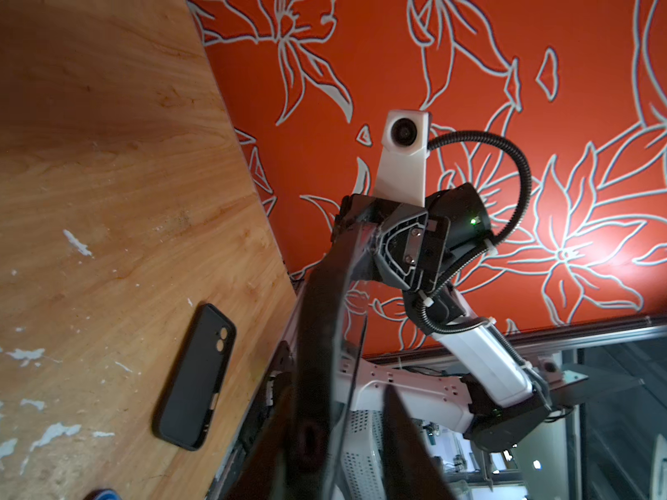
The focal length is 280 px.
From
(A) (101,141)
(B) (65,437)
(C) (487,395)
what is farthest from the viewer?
(C) (487,395)

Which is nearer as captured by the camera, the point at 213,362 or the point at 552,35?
the point at 213,362

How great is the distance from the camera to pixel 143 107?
1.186 ft

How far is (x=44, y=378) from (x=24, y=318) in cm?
4.5

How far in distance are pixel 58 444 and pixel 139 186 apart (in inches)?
9.37

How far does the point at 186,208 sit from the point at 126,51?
19.5 cm

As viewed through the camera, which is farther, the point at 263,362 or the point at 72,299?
the point at 263,362

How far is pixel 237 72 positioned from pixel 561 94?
2.192 ft

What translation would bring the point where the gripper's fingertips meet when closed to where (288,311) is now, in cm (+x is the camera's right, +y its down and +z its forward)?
(-10.1, 8.2, 54.5)

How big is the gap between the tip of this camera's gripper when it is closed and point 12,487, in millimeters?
256

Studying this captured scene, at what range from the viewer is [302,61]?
584 millimetres

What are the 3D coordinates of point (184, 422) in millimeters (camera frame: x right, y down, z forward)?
(-167, 181, 323)

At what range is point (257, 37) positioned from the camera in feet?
1.90

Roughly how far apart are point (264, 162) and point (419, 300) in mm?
510

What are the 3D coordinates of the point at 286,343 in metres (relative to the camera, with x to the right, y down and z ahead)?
(-0.096, 0.180, 0.590)

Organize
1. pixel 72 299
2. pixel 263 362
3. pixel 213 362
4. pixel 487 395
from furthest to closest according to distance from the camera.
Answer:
pixel 263 362 → pixel 487 395 → pixel 213 362 → pixel 72 299

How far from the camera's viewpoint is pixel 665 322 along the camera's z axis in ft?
2.16

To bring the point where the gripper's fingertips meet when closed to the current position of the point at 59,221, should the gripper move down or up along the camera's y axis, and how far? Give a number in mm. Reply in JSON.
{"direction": "up", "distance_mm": 71}

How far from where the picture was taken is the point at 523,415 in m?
0.39

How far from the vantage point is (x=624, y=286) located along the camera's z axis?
662 mm

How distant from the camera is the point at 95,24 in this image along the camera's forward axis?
1.041 feet

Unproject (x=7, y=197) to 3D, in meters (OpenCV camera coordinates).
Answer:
(-0.252, -0.038, 0.218)

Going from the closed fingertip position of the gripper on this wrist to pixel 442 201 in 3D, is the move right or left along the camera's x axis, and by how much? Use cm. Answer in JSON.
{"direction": "right", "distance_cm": 12.0}

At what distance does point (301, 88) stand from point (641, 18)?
0.63 metres

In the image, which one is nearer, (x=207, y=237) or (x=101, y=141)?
(x=101, y=141)

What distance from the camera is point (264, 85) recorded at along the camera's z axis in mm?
611

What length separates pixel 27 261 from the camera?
222mm
